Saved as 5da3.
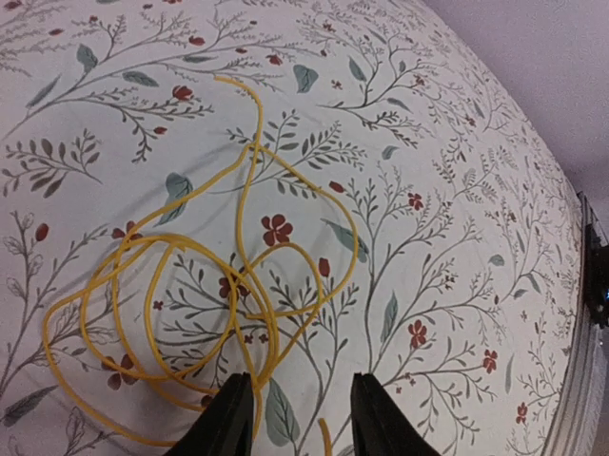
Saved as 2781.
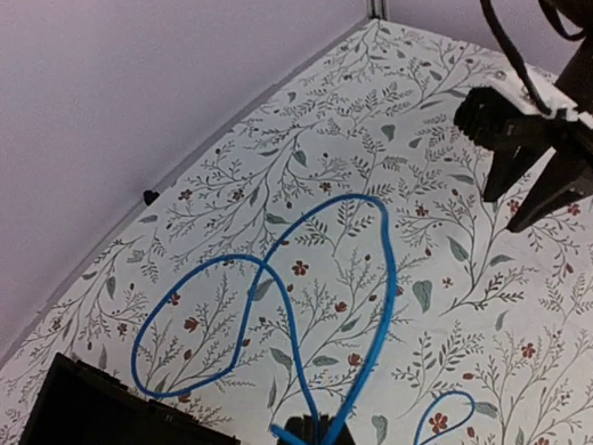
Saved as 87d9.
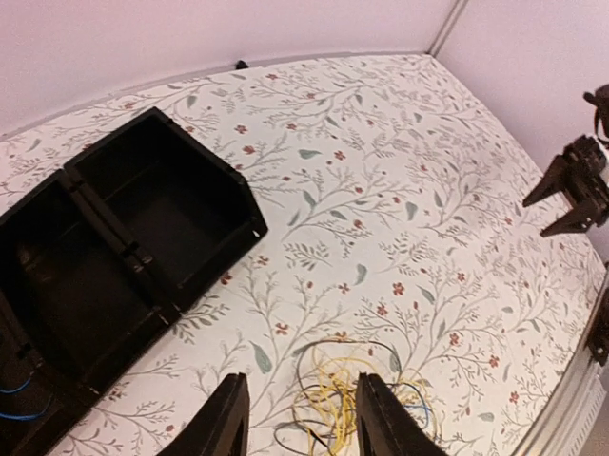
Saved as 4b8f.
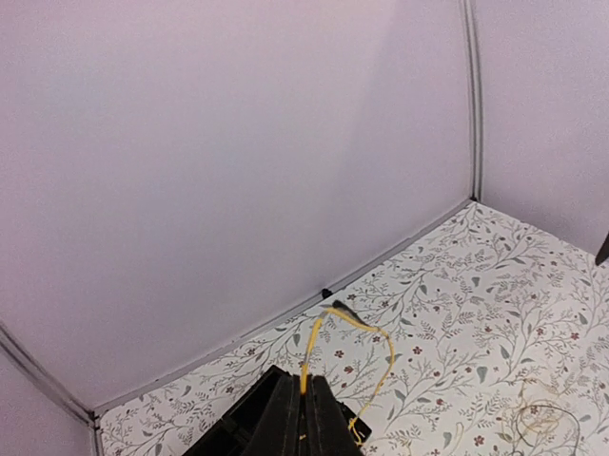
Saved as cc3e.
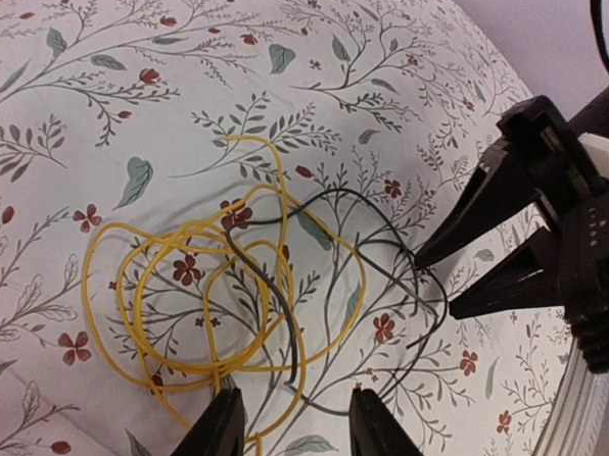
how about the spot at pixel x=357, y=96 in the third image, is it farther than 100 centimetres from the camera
nope

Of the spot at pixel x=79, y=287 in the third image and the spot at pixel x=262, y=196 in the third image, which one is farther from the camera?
the spot at pixel x=262, y=196 in the third image

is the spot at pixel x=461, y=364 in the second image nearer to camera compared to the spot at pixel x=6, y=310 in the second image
yep

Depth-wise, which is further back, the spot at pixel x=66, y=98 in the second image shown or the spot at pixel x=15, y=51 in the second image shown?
the spot at pixel x=66, y=98 in the second image shown

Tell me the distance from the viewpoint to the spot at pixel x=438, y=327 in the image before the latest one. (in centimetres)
about 55.2 centimetres

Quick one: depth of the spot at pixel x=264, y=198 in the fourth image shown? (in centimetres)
about 57.1 centimetres

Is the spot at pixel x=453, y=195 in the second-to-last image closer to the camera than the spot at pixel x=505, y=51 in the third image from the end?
nope

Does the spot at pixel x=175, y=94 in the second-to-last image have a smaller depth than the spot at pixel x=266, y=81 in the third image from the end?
yep

